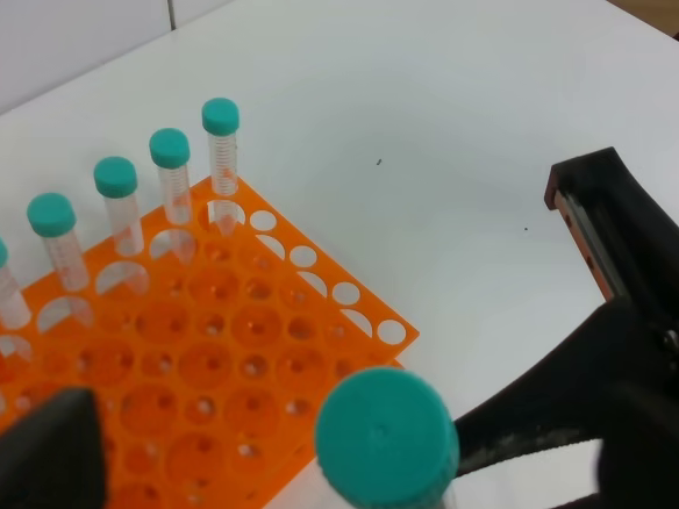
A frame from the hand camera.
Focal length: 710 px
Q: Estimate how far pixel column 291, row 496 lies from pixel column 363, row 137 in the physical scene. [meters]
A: 0.269
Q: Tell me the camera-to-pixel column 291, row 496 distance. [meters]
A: 0.355
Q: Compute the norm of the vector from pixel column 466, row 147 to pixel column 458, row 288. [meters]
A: 0.132
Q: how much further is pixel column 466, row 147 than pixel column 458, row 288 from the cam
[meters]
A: 0.082
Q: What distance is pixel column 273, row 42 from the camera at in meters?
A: 0.576
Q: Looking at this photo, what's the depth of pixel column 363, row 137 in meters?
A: 0.522
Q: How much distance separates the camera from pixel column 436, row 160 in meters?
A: 0.517
